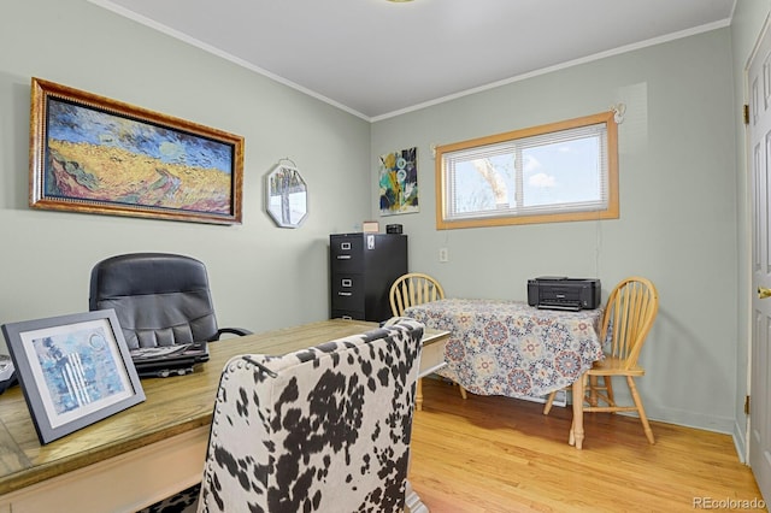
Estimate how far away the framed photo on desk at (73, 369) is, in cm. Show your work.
Opposite edges: (29, 319), (70, 434)
Actual span ≈ 24.6 cm
Apparent span = sqrt((70 - 29)^2 + (434 - 319)^2) = 122 px
Focal length ≈ 390 px
Distance = focal length * actual span / apparent span = 390 * 24.6 / 122 = 78.6 cm
